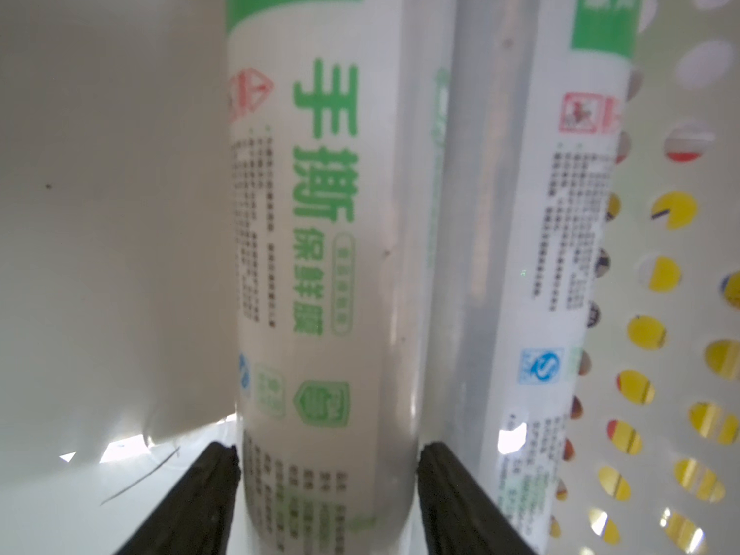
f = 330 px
Query: The silvery-white roll at (318, 235) - up or down from the tool axis in the wrist image?
Result: up
Query: Which way, and how far, should the hand shift sideways to be centered on the silvery-white roll at (318, 235)? Report lengths in millimetres.
Result: 2mm to the left
Query: My hand camera: how far up or down to the basket at (700, 336) from my aim? Report lengths in millimetres.
Result: 39mm up
Query: side-to-side offset of the basket at (700, 336) from fingertips
Report lengths in millimetres.
Result: 90mm to the right
